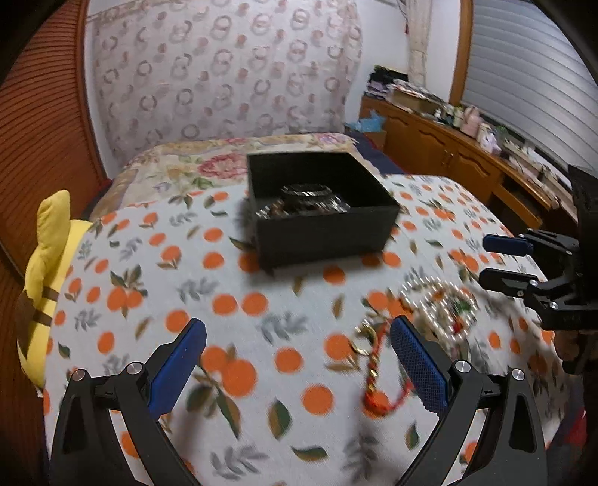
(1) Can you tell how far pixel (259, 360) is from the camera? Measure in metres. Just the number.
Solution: 0.147
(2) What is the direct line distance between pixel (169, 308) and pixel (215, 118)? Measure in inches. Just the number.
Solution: 77.4
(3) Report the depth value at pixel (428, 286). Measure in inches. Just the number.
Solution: 7.9
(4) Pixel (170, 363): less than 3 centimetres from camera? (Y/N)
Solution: N
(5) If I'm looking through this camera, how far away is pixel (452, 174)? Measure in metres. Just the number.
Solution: 1.199
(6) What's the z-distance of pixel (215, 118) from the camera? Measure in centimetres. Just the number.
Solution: 160.9
